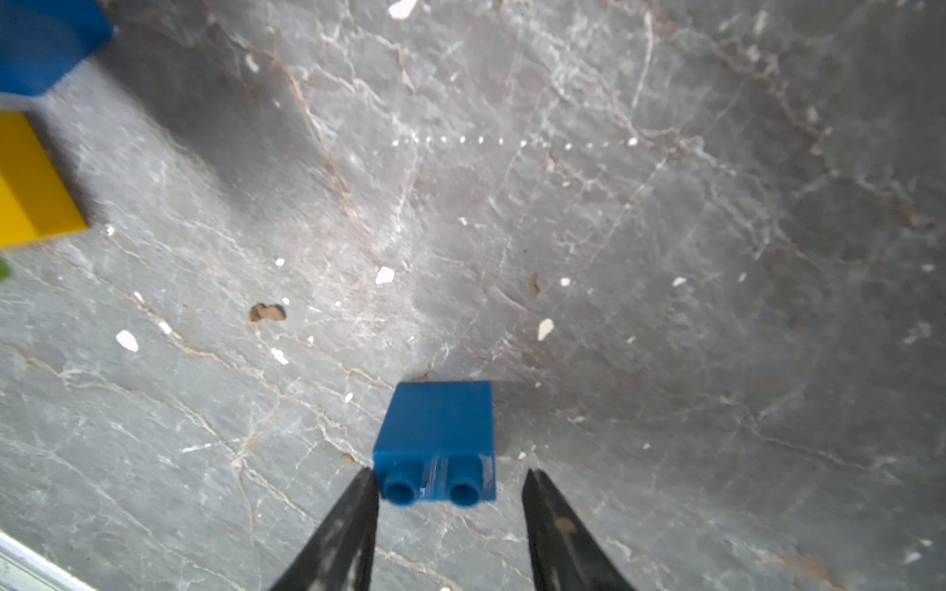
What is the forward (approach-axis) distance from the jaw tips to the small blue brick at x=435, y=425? That'd be 0.7 centimeters.
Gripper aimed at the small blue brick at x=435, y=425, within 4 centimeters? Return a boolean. True
